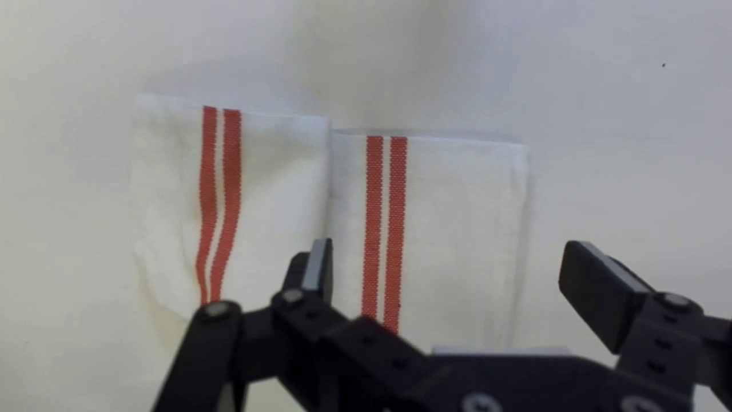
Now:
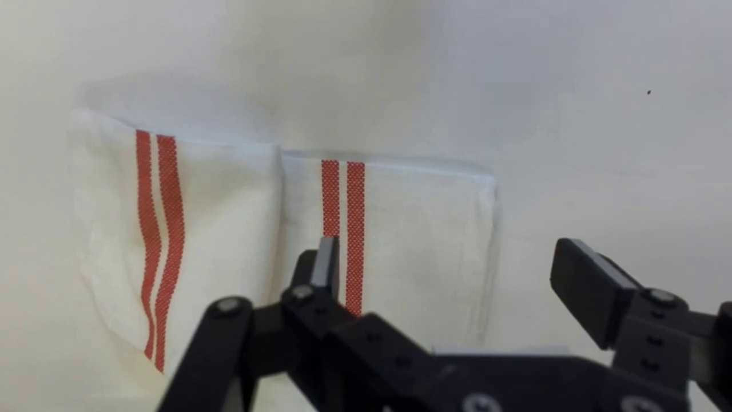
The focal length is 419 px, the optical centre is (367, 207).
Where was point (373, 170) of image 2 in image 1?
[415, 143]
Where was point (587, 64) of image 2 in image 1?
[608, 41]
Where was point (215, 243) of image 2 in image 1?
[269, 211]
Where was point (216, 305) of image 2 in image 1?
on the gripper
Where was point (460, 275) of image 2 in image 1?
[496, 240]
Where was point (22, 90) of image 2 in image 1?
[88, 81]
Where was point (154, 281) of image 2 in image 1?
[210, 250]
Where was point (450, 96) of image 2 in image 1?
[485, 73]
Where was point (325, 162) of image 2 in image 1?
[370, 138]
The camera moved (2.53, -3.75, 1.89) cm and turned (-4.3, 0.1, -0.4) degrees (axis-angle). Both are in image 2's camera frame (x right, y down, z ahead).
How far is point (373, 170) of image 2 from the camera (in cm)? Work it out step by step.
In image 1: (415, 143)
Lens distortion: small
With the camera's turn undone = (415, 143) rotated by (4.3, -0.1, 0.4) degrees = (416, 111)
Shift in y = 111 - 170 = -59 px
Pixels from centre = 111 - 207 = -96 px
Depth = (focal length * move down - pixels from centre * move ahead) / shift = (419 * (-3.75) - (-96) * 1.89) / (-59) = (-1571.25 - (-181.44)) / (-59) = -1389.81 / (-59) = 23.6 cm
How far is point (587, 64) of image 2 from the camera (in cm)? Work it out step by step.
In image 1: (608, 41)
Lens distortion: small
With the camera's turn undone = (608, 41) rotated by (4.3, -0.1, 0.4) degrees = (616, 5)
Shift in y = 5 - 64 = -59 px
Pixels from centre = 5 - 207 = -202 px
Depth = (focal length * move down - pixels from centre * move ahead) / shift = (419 * (-3.75) - (-202) * 1.89) / (-59) = (-1571.25 - (-381.78)) / (-59) = -1189.47 / (-59) = 20.2 cm
